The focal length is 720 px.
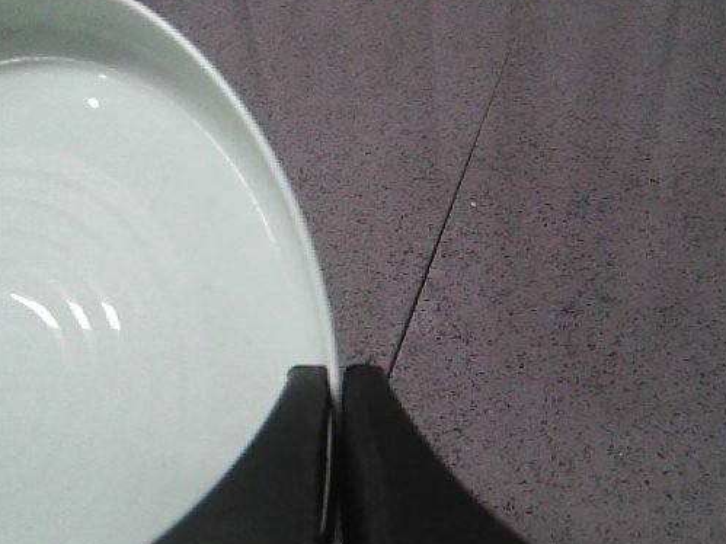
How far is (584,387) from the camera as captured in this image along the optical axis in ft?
1.216

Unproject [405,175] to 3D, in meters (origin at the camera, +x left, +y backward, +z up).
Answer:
(-0.030, -0.518, 0.070)

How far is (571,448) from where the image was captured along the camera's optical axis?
34.7cm

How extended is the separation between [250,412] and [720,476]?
261 millimetres

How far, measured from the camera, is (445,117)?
0.569 meters

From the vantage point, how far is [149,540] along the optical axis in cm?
15.0

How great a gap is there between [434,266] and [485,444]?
0.127 metres

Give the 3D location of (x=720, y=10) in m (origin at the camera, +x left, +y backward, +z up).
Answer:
(-0.320, -0.652, 0.235)

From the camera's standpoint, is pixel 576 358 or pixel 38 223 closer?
pixel 38 223

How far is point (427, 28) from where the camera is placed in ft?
2.262

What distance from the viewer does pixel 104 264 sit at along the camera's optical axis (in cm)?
15.9

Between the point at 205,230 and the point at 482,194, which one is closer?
the point at 205,230

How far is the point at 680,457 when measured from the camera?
338 millimetres

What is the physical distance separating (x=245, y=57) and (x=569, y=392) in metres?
0.469

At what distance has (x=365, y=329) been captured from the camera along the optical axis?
1.359 feet

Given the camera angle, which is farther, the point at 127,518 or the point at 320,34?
the point at 320,34

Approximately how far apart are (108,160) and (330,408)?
9.0 centimetres
